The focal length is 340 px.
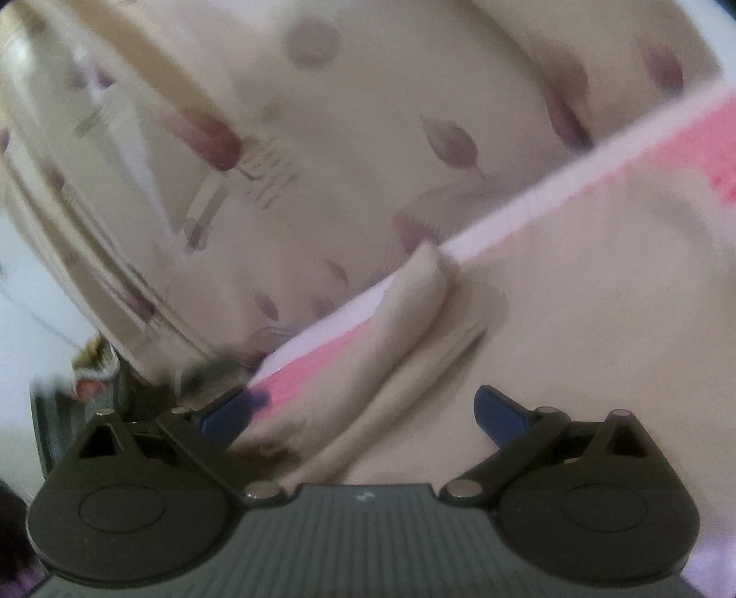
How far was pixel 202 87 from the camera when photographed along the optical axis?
0.391 meters

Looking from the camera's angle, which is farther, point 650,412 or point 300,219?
point 300,219

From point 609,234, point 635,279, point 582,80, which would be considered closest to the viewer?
point 635,279

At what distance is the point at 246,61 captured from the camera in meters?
0.371

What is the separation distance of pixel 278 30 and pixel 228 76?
0.350 feet

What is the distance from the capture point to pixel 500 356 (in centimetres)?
21.1

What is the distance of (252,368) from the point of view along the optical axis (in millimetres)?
869

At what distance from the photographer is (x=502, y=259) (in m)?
0.296

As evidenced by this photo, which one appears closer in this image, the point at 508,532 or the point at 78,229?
the point at 508,532

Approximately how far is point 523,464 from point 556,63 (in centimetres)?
37.2

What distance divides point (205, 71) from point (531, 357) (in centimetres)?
54.0

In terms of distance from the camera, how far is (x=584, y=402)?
0.138 meters

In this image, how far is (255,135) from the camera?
44.1 cm

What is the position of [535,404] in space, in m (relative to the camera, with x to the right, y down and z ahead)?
(0.092, 0.053, 0.163)

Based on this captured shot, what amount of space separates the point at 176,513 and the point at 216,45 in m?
0.545

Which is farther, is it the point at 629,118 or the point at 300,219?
the point at 300,219

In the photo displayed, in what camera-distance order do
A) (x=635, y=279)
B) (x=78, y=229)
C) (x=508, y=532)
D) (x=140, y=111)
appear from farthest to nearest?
(x=78, y=229)
(x=140, y=111)
(x=635, y=279)
(x=508, y=532)

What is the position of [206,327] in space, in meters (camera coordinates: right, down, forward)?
(-0.380, 0.053, 0.766)

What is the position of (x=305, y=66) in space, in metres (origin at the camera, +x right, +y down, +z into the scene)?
(-0.077, -0.311, 0.365)

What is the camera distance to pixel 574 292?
0.194m

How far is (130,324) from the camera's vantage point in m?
0.970

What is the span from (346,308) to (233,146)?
326 millimetres

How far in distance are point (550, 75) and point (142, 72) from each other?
0.561 metres
